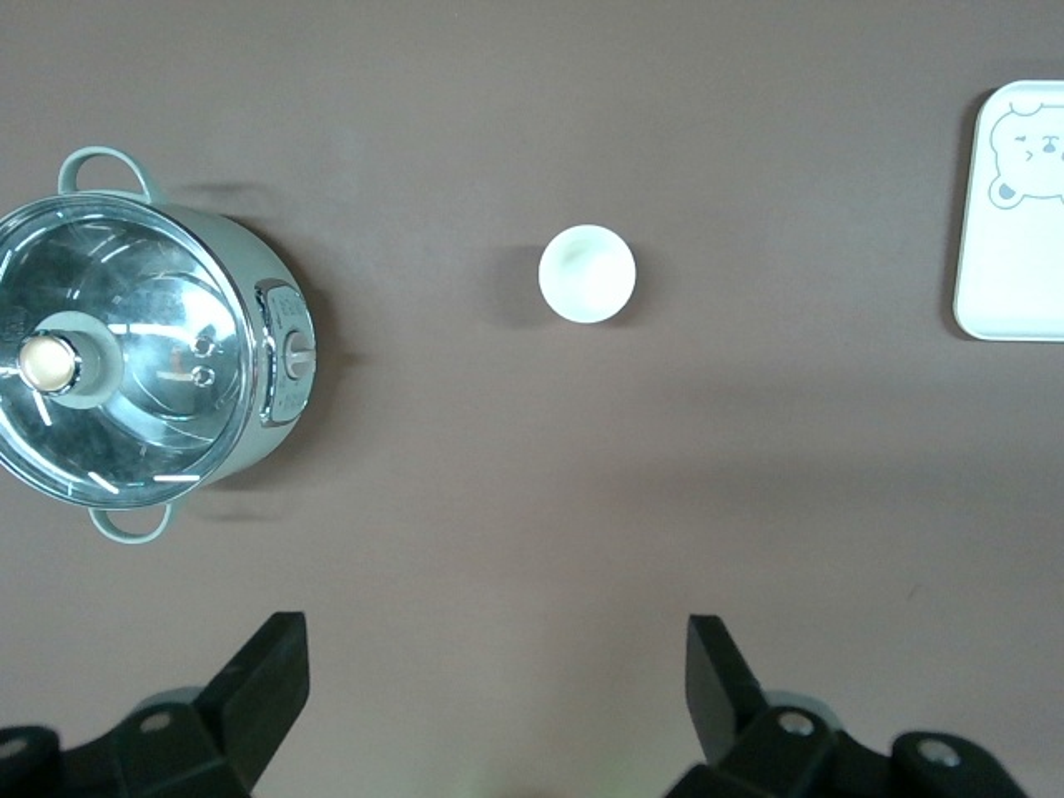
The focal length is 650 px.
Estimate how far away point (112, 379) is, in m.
0.461
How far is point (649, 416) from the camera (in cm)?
61.5
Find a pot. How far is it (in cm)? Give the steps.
Pixel: (157, 333)
Opposite edges: (37, 488), (218, 216)
Size in the image = sqrt((218 - 37)^2 + (488 - 216)^2) = 327 px
Real size: about 25.7 cm
Distance = focal length * real size / size in the image = 650 * 25.7 / 327 = 51.1 cm
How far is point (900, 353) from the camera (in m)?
0.596
